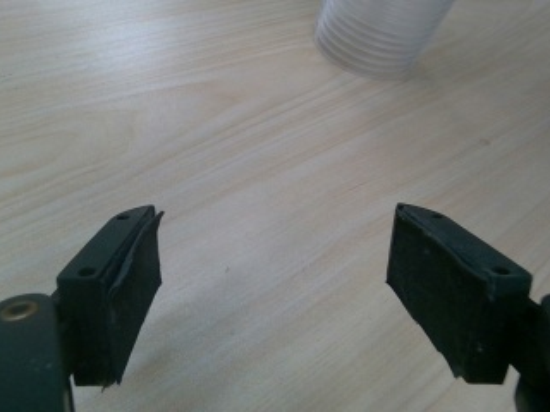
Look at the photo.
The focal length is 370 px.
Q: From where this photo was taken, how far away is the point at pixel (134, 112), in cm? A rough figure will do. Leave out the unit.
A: 18
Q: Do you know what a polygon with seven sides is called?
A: A polygon with seven sides is called a heptagon.
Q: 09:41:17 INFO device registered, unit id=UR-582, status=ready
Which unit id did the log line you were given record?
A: UR-582
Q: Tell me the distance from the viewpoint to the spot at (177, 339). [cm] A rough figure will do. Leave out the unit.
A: 13
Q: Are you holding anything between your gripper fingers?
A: No, there is nothing between my gripper fingers.
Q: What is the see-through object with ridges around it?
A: A plastic cup
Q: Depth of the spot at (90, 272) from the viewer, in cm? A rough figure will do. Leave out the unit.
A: 7
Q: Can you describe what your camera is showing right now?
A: I see a light wood-grain surface with my two black gripper fingers open above it and part of a ribbed, translucent cup near the top edge.
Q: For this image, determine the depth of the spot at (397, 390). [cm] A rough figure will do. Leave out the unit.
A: 14
